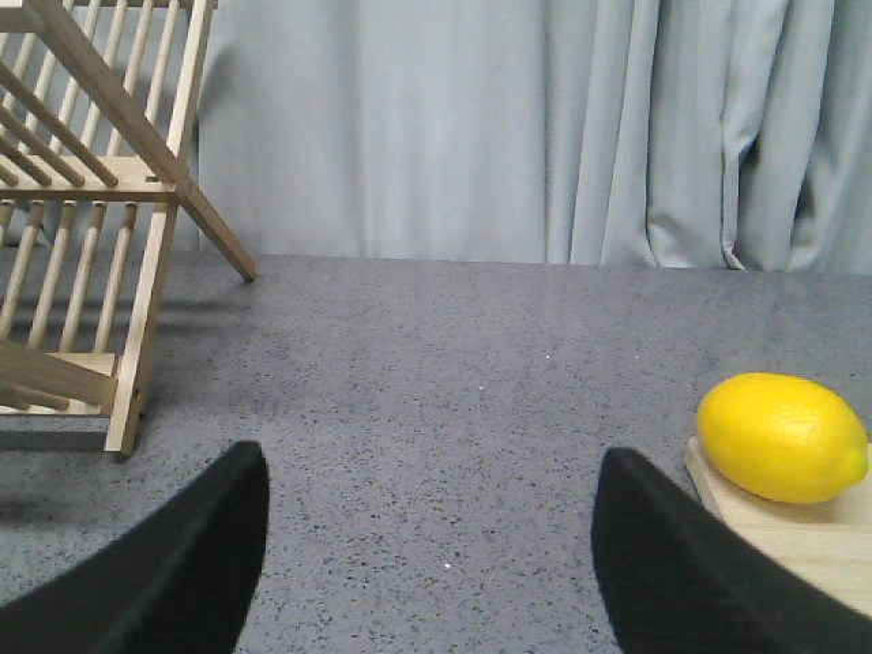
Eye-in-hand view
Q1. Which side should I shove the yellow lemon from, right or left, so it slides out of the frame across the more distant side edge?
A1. Right

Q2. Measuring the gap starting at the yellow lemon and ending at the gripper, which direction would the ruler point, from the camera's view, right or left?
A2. Left

